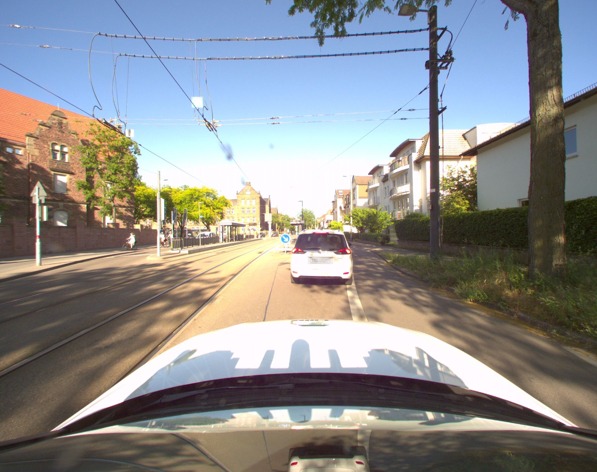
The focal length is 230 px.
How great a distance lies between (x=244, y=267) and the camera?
10.7m

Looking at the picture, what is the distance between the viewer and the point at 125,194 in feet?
107

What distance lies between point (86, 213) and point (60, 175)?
5502 mm

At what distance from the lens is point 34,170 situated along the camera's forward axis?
29679 millimetres

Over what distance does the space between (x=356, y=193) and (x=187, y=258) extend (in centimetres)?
4035

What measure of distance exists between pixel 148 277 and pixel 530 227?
436 inches

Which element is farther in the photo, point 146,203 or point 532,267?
point 146,203

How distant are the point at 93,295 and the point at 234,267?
4.92 metres

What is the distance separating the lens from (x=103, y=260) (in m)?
15.1

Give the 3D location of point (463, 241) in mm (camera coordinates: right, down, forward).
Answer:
(8257, 288, 11358)

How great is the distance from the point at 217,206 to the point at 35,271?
4825 cm

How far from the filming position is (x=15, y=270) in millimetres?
10435

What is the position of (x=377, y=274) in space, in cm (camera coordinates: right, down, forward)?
(293, 138, 849)

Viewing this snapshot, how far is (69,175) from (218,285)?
3918 centimetres

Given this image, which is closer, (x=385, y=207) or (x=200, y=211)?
(x=385, y=207)

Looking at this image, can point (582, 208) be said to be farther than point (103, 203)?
No

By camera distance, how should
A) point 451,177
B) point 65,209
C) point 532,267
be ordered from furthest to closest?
point 65,209
point 451,177
point 532,267

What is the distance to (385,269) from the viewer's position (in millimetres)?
9530

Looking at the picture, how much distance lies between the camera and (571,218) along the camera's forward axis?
651cm

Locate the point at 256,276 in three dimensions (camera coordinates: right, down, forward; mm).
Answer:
(-1433, 1377, 8254)

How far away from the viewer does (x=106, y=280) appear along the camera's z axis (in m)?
8.33

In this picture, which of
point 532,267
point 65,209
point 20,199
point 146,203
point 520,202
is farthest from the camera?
point 146,203

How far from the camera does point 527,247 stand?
4.60 metres
